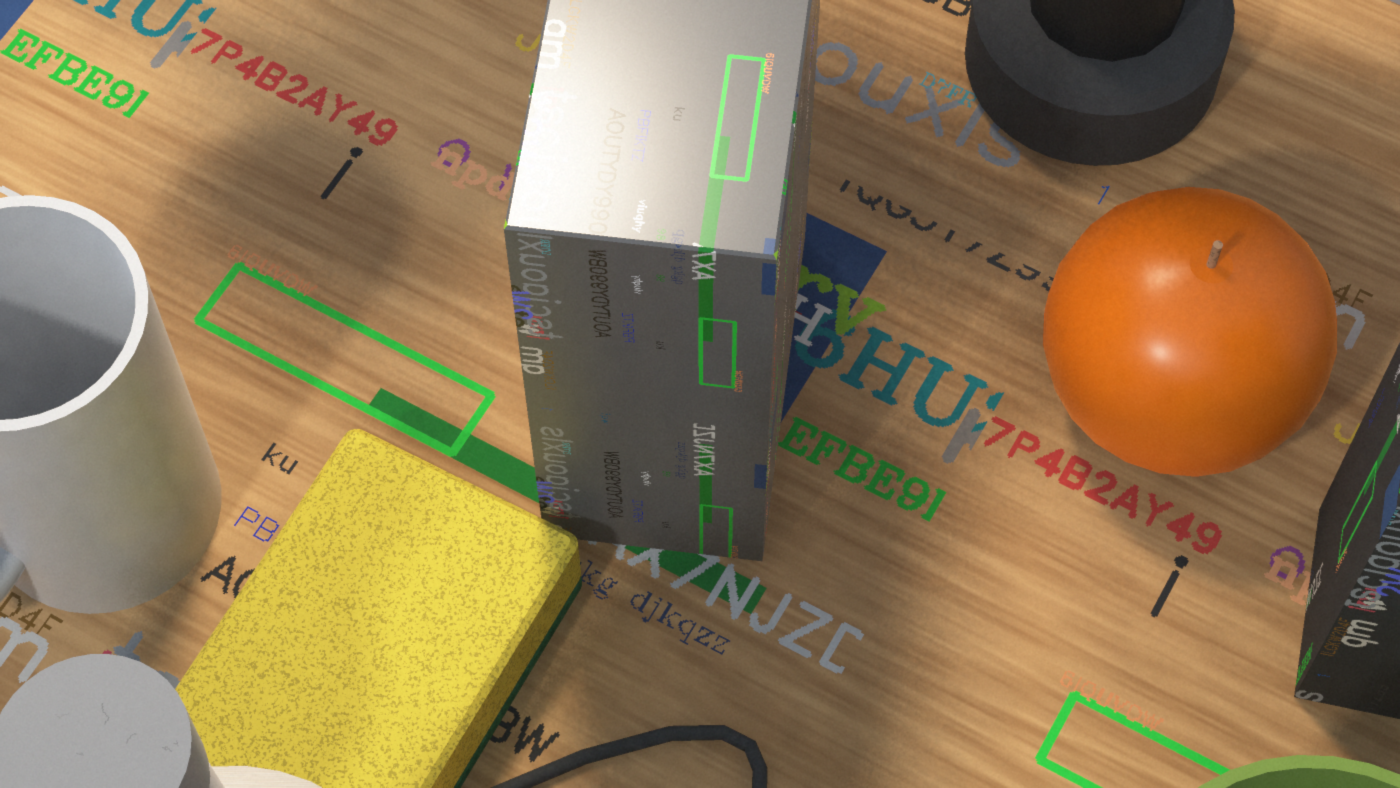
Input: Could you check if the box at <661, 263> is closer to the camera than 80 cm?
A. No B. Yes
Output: B
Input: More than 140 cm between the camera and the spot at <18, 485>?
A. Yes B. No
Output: B
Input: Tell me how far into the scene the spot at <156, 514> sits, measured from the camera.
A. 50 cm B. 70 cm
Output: B
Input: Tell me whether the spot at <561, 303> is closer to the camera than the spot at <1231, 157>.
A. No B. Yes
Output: B
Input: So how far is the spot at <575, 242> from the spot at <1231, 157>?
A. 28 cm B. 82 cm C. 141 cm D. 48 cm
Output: A
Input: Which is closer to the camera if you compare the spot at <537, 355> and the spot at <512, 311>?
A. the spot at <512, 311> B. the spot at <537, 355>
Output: B
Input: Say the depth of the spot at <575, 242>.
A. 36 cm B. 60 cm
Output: B
